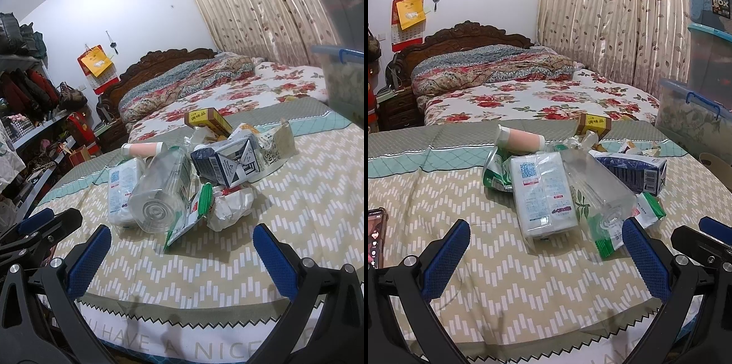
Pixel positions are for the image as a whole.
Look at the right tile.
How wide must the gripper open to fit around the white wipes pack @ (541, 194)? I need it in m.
0.063 m.

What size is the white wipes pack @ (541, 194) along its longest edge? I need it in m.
0.093 m.

